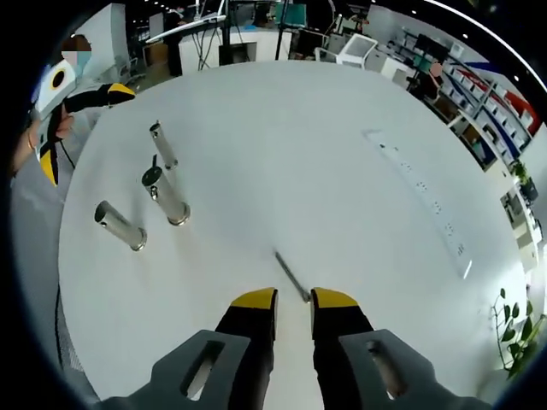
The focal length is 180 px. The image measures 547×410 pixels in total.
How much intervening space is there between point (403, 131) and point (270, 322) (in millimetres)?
429

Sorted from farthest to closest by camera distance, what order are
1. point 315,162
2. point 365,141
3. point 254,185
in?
point 365,141 > point 315,162 > point 254,185

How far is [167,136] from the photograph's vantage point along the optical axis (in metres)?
0.221

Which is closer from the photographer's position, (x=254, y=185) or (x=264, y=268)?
(x=264, y=268)

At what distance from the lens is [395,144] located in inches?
10.81

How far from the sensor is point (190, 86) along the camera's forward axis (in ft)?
1.035

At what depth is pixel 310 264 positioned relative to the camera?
15.6cm

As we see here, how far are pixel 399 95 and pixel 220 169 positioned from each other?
69.5 centimetres

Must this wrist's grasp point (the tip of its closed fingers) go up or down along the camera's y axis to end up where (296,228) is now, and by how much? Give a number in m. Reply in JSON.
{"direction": "up", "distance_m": 0.043}

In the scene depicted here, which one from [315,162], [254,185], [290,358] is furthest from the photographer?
[315,162]

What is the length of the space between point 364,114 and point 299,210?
279 mm

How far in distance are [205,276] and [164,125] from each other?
0.857 feet

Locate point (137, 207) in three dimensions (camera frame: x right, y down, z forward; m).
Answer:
(-0.171, -0.001, 0.159)

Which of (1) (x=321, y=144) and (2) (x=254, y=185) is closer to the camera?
(2) (x=254, y=185)

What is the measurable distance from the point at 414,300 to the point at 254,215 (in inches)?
7.90

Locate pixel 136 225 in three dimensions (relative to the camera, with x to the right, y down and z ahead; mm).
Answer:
(-163, 19, 149)

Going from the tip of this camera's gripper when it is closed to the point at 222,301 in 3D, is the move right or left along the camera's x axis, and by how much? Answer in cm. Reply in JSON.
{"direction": "left", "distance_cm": 5.5}

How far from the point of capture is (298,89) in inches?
13.08

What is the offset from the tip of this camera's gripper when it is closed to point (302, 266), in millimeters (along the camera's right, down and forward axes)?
(12, -11, 29)

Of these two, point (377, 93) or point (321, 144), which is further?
point (377, 93)

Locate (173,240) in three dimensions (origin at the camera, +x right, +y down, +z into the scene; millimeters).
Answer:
(-107, 31, 150)

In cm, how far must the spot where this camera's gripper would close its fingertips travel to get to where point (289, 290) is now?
1.9

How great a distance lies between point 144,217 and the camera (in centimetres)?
15.6

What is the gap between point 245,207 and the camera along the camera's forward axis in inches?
6.95

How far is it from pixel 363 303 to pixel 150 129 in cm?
27.5

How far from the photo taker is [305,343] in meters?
0.120

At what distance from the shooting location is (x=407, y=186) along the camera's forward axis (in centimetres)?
22.4
